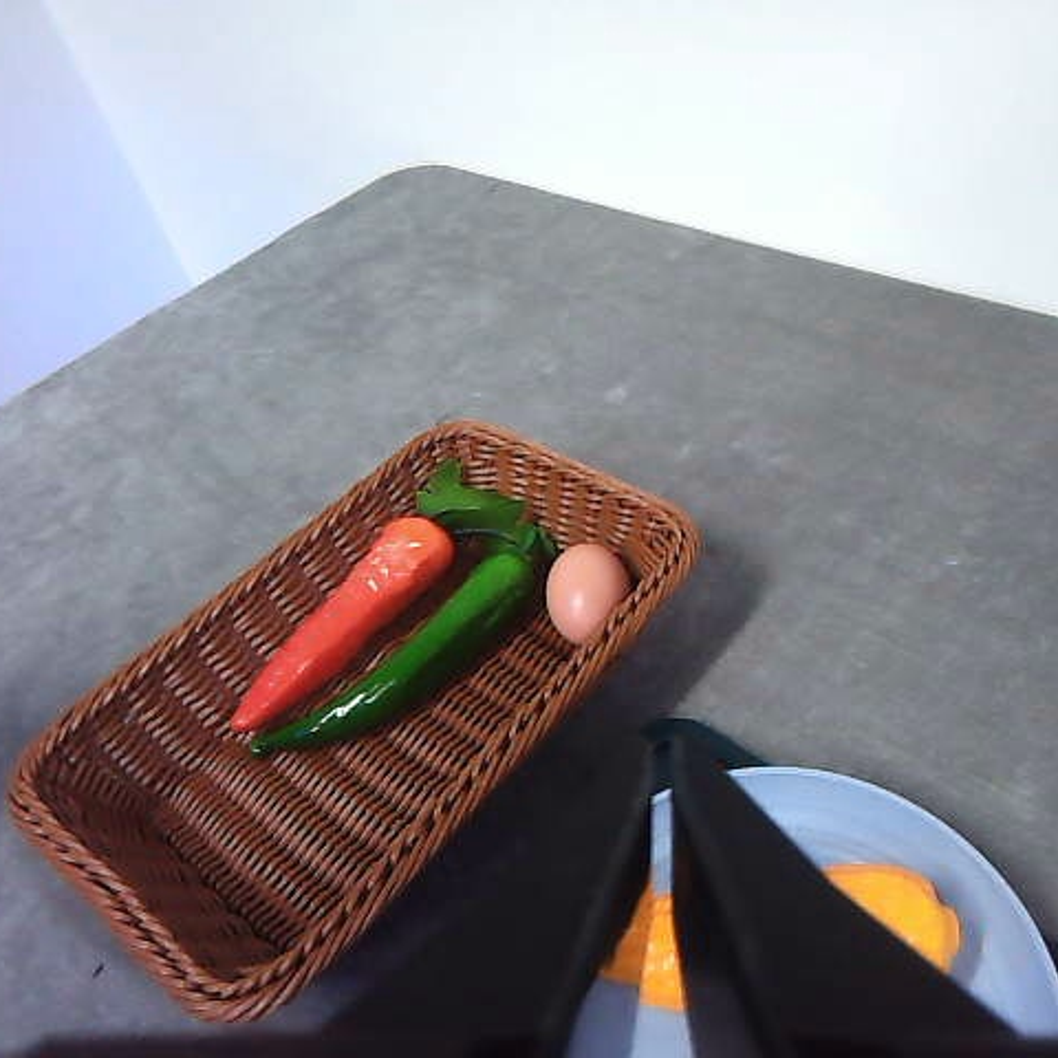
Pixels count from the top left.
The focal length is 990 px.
> In this image, is the carrot narrower than 1 cm?
nope
> The green pepper is how far from the camera? [cm]
49.3
> What's the depth of the plate @ [843, 821] in this frame? [cm]
41.4
> What is the longest dimension of the carrot? [cm]
13.2
